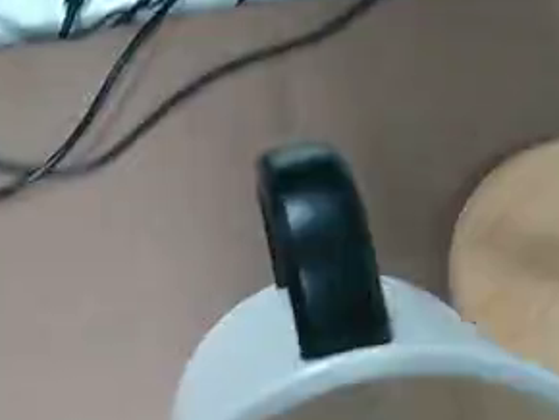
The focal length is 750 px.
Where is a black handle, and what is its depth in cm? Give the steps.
Pixel: (320, 241)
Endpoints: (298, 147), (343, 350)
Size in pixels = sqrt((343 - 298)**2 + (350 - 147)**2) = 208 px
Physical size ~ 3.6 cm
Depth = focal length * physical size / size in pixels = 750 * 3.6 / 208 = 13.0 cm
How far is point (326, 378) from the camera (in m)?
0.12
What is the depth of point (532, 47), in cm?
42.0
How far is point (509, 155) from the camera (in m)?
0.41
